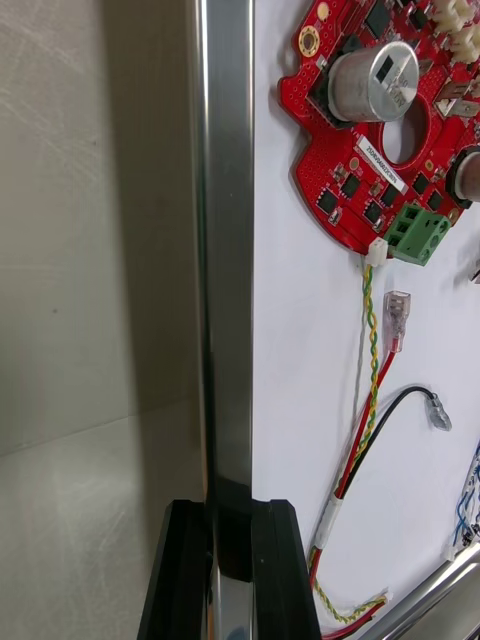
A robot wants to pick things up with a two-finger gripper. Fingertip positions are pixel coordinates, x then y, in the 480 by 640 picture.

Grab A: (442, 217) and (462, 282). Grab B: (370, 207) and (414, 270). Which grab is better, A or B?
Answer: B

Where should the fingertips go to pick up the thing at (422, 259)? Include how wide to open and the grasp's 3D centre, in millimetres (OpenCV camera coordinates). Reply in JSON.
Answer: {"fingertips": [[381, 198], [412, 274]], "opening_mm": 35, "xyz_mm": [55, -27, 130]}

